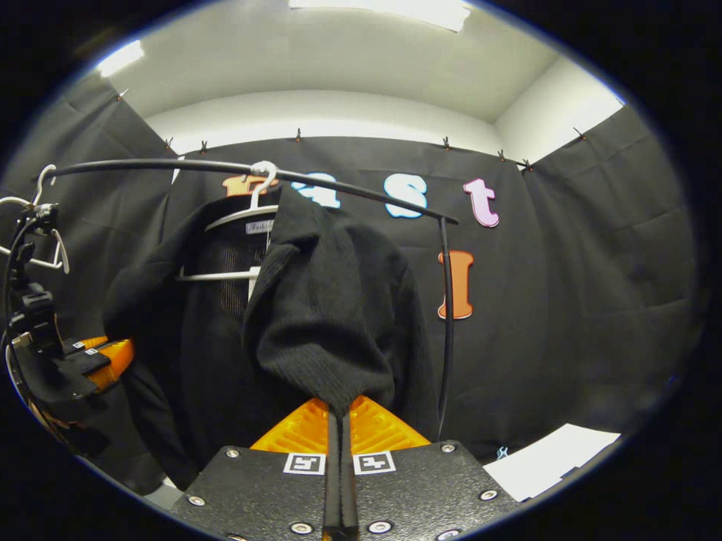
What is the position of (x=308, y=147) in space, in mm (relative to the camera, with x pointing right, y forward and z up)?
(-246, 1053, 711)

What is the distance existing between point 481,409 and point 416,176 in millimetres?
1293

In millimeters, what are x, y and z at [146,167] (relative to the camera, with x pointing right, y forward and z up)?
(-330, 227, 193)

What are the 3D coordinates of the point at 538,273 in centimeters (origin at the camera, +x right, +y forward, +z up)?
(88.4, 94.9, -0.7)

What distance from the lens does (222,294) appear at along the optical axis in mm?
298

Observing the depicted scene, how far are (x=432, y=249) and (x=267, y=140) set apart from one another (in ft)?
3.419

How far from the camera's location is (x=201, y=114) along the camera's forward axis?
3.861ft

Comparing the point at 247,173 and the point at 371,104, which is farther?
the point at 371,104

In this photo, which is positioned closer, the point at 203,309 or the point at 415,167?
the point at 203,309

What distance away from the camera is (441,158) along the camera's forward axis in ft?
3.517

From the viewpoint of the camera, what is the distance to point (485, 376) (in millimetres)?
895

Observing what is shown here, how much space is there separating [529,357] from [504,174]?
1082 mm

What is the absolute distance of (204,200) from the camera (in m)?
0.940

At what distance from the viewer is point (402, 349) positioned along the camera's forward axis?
0.247 meters

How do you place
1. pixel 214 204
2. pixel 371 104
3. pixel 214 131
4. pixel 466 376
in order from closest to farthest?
pixel 214 204
pixel 466 376
pixel 214 131
pixel 371 104

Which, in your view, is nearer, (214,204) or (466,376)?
(214,204)

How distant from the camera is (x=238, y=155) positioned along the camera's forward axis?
100.7cm

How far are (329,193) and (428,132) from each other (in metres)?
1.219

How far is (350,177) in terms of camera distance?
1009mm

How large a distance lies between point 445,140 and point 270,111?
49.79 inches

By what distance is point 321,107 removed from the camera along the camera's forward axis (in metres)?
1.421

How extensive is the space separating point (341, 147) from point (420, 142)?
433 mm

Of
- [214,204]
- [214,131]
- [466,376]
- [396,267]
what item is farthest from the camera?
[214,131]
